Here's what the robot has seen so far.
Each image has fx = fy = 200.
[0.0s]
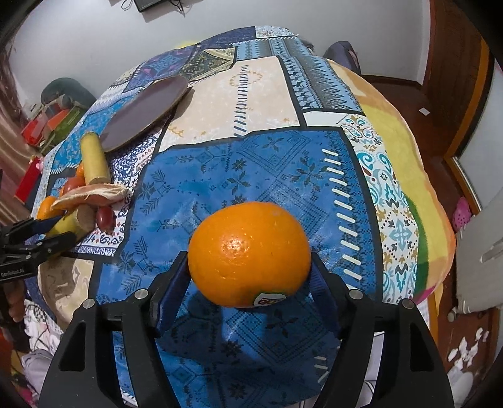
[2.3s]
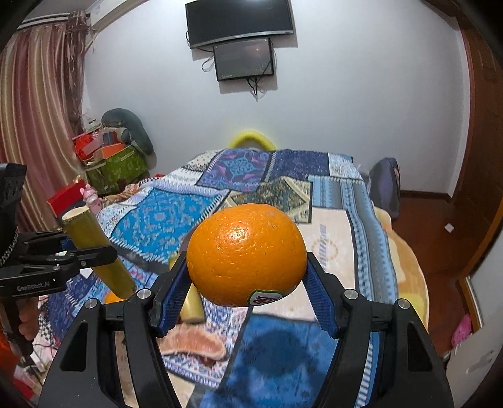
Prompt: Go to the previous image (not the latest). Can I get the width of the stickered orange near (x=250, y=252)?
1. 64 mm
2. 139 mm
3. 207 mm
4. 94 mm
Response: 1

